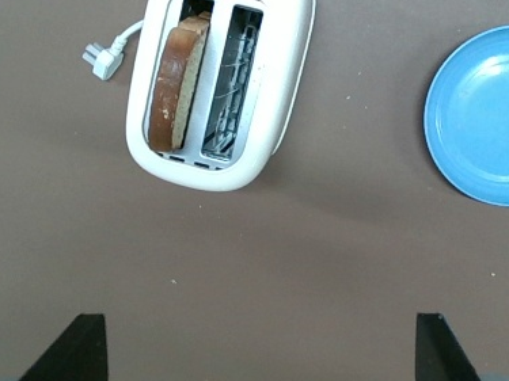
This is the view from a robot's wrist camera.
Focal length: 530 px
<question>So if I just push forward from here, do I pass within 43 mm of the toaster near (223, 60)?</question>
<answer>no</answer>
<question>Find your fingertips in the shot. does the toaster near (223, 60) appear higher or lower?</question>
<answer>higher</answer>
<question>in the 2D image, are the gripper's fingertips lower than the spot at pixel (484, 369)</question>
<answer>no</answer>
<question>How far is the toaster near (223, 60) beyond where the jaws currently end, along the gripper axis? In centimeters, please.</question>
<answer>28 cm</answer>
